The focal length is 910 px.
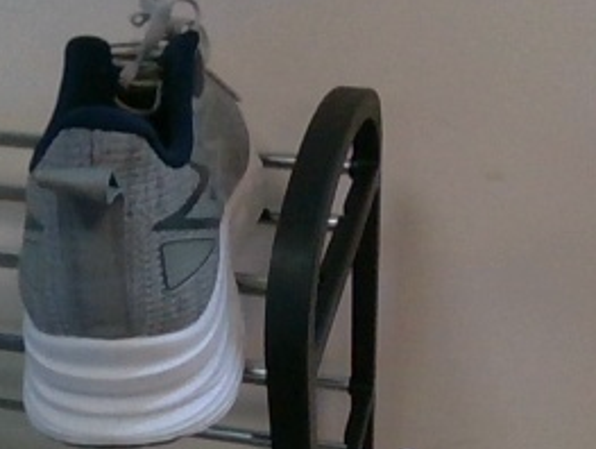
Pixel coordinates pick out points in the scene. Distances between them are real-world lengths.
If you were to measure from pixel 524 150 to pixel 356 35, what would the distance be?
11.7 centimetres

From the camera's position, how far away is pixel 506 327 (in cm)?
59.0

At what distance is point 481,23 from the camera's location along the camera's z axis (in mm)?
485

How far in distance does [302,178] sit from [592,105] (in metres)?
0.214

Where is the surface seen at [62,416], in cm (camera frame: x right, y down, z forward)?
(-8.1, 6.6, 31.0)

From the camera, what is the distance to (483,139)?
1.707 feet

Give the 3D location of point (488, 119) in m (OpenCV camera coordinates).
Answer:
(0.108, -0.059, 0.513)

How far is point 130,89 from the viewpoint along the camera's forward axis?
1.119 feet

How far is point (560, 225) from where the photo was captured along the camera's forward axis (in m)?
0.543

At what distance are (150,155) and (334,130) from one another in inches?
4.89

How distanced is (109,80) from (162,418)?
0.417 ft

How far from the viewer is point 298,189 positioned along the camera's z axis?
1.180 ft

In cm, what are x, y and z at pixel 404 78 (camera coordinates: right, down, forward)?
(6.0, -8.1, 50.8)

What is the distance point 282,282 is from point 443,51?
21.1 centimetres

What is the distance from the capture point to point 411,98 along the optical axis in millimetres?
514

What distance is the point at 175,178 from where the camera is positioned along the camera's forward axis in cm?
30.1

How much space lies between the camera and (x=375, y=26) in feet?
1.626
